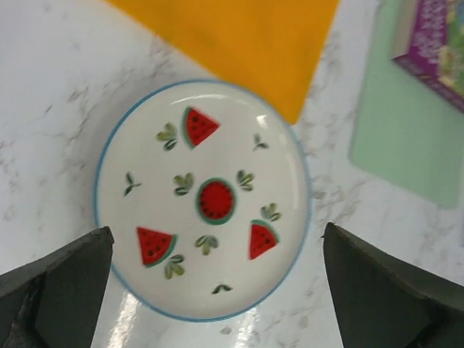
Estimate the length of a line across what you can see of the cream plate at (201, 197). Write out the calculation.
Actual size ≈ 20.6 cm
Opposite edges: (163, 88), (243, 311)
Size in pixels = sqrt((243 - 163)^2 + (311 - 88)^2) = 237 px
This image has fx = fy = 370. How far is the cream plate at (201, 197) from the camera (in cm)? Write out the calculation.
Depth = focal length * actual size / size in pixels = 370 * 20.6 / 237 = 32.2 cm
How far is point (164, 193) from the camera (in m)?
0.309
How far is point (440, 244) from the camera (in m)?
0.496
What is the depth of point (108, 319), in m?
0.292
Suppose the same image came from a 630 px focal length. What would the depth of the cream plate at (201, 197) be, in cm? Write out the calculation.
Depth = focal length * actual size / size in pixels = 630 * 20.6 / 237 = 54.8 cm
